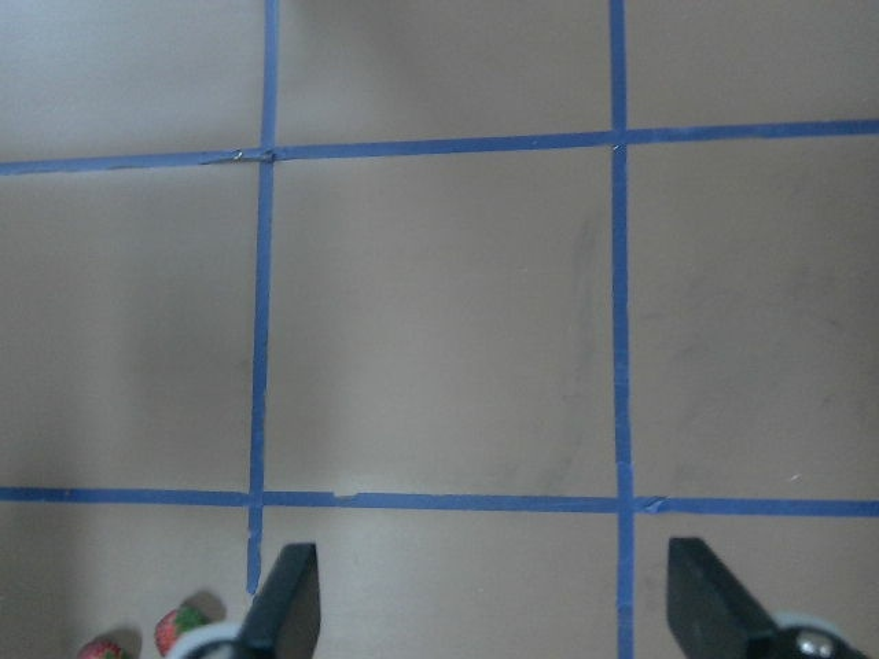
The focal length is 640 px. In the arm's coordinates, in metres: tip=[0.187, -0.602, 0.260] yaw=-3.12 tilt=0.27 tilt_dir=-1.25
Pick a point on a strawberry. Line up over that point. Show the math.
Strawberry: at (184, 618)
Spot straight below the gripper: (499, 482)
Error right in the picture ~ -0.207 m
Error up in the picture ~ -0.085 m
Picture right, in the arm's axes = (cos(yaw), sin(yaw)) = (cos(-3.12), sin(-3.12)) = (-1.000, -0.022)
Picture up, in the arm's axes = (-sin(yaw), cos(yaw)) = (0.022, -1.000)
Move = error right * picture right + error up * picture up = -0.207 * (-1.000, -0.022) + (-0.085) * (0.022, -1.000) = (0.205, 0.090) m
Target = tip + move = (0.187, -0.602) + (0.205, 0.090) = (0.392, -0.512) m
Distance to move = sqrt(0.205**2 + 0.090**2) = 0.224 m
Already lined up (within 0.02 m)? 0.224 >= 0.02, so no
